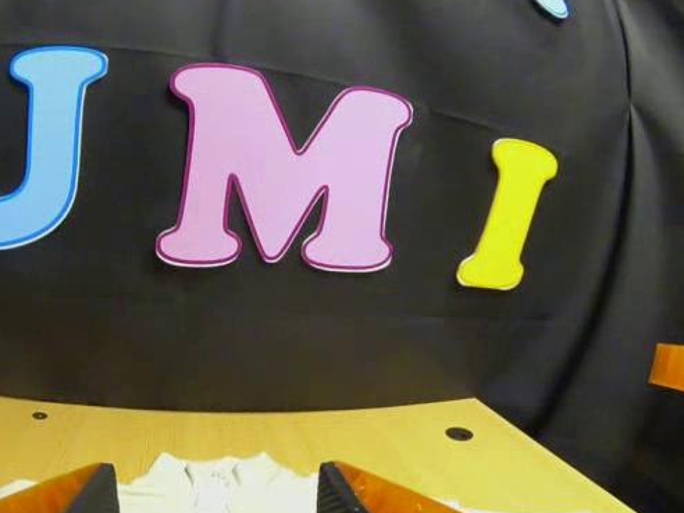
How far into the scene is the counter near <223, 441>, counting from the camera?
a) 0.630 metres b) 0.390 metres c) 1.016 metres
Answer:
a
So how far away from us is point <49, 277> in this picture?
a) 0.527 metres b) 0.302 metres
Answer:
a
What is the distance between the camera and point <403, 262>?
a) 0.398 metres b) 0.724 metres c) 0.120 metres d) 0.219 metres
Answer:
b
